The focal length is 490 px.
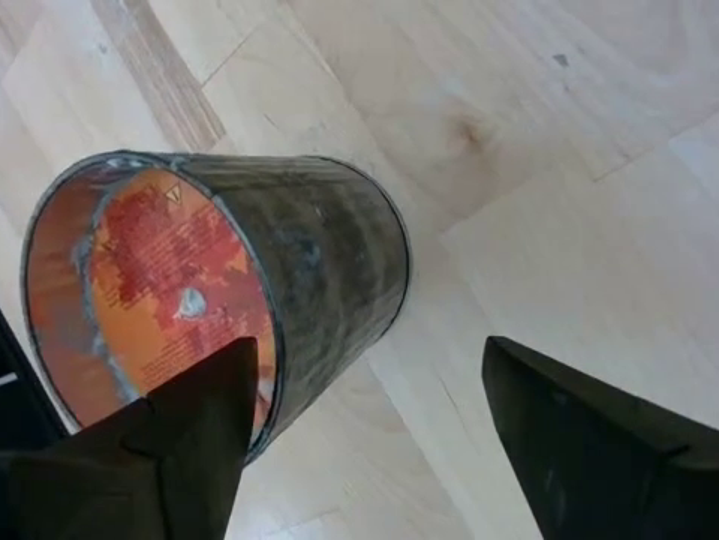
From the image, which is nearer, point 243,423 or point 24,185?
point 243,423

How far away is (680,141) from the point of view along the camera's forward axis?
0.453 ft

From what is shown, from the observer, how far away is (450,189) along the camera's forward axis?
0.163 metres

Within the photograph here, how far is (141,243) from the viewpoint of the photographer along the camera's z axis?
0.390 feet

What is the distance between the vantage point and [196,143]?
7.68 inches

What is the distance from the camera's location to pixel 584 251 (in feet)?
0.499

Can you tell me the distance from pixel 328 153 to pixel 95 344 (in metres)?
0.100

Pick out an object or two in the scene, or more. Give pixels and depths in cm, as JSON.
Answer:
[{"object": "orange-red jar candle", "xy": [214, 300], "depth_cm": 11.5}]

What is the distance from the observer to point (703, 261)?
142mm

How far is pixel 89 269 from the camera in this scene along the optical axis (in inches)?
4.87

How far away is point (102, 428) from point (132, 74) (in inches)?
7.31

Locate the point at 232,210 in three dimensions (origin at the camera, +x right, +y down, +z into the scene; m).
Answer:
(-0.025, -0.012, 0.094)

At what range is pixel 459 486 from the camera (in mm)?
182

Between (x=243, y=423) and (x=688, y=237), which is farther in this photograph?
(x=688, y=237)

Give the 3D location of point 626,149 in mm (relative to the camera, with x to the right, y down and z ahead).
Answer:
(75, -34, 143)

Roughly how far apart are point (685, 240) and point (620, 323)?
0.029 meters

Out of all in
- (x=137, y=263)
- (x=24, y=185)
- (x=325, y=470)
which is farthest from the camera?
(x=24, y=185)

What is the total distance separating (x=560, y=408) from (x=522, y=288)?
0.086 meters
